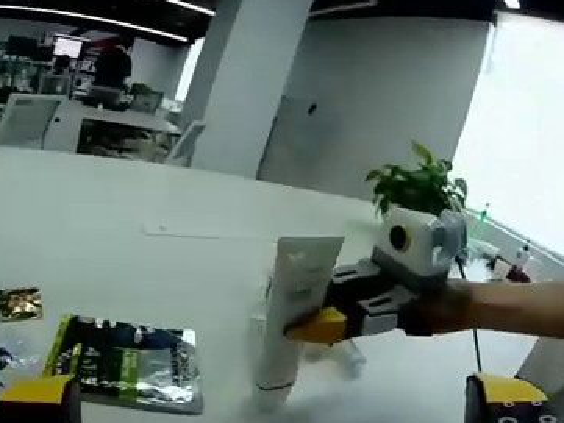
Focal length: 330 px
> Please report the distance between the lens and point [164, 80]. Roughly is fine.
567 centimeters
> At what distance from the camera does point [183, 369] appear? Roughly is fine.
31 centimeters
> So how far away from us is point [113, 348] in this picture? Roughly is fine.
29 centimeters
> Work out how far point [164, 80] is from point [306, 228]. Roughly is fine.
584 centimeters
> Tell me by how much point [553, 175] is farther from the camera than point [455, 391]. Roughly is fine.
141 centimeters
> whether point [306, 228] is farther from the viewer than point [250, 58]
no
